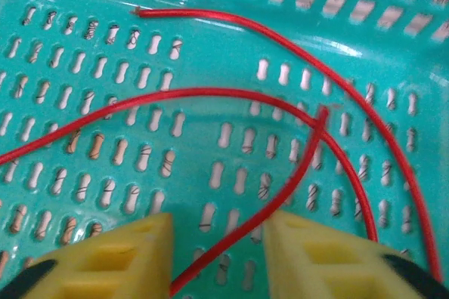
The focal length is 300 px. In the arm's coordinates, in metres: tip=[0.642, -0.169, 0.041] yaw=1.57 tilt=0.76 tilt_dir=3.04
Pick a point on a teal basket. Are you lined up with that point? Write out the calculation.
Teal basket: at (60, 50)
Going straight down, the gripper lands at: (216, 224)
Gap right in the image ~ -0.061 m
Gap up in the image ~ 0.066 m
Image right, in the arm's axes = (cos(yaw), sin(yaw)) = (cos(1.57), sin(1.57)) = (0.001, 1.000)
Image up, in the arm's axes = (-sin(yaw), cos(yaw)) = (-1.000, 0.001)
Move = gap right * image right + gap up * image up = -0.061 * (0.001, 1.000) + 0.066 * (-1.000, 0.001) = (-0.066, -0.061) m
New position = tip + move = (0.642, -0.169) + (-0.066, -0.061) = (0.576, -0.230) m
Length of the move = sqrt((-0.066)**2 + (-0.061)**2) = 0.090 m
Lined up (within 0.02 m)? 0.090 >= 0.02, so no
